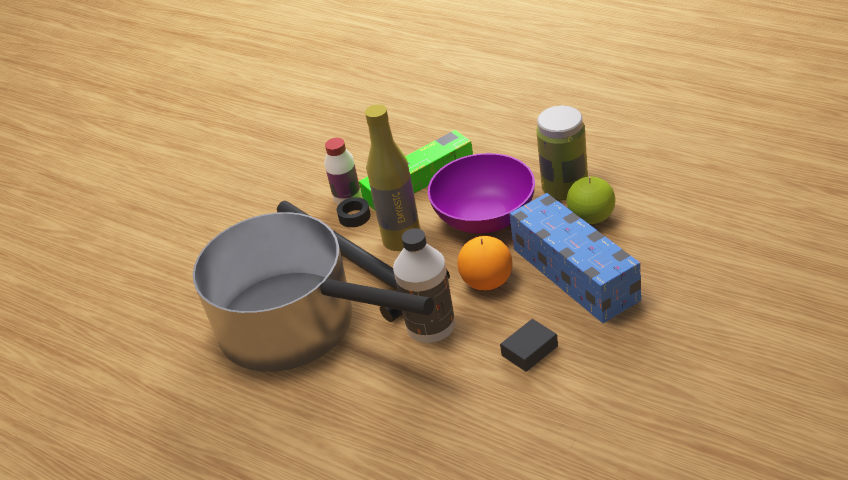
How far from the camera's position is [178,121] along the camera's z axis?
2029 mm

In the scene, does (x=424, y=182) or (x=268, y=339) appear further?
(x=424, y=182)

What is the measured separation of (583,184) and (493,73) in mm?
440

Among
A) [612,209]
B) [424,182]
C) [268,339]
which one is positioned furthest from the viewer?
[424,182]

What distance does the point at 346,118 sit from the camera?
6.429 ft

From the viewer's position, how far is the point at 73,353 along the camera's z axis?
1609mm

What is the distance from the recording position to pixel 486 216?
1701 mm

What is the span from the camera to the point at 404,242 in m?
1.440

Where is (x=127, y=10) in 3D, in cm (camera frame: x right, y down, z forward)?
(-62.2, -48.1, 238.2)

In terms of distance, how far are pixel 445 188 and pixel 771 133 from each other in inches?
20.27

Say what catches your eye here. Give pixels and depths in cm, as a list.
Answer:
- bottle (389, 181): 159.1 cm

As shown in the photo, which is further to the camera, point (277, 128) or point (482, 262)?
point (277, 128)

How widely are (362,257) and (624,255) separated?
0.381 metres

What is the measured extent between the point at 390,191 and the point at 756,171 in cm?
55.3

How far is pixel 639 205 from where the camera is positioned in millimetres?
1676

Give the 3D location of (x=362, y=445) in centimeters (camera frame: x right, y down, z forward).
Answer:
(-7.6, 25.5, 140.8)

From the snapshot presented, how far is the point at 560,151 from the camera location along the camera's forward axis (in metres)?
1.644

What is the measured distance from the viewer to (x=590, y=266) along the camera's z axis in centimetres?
149.0
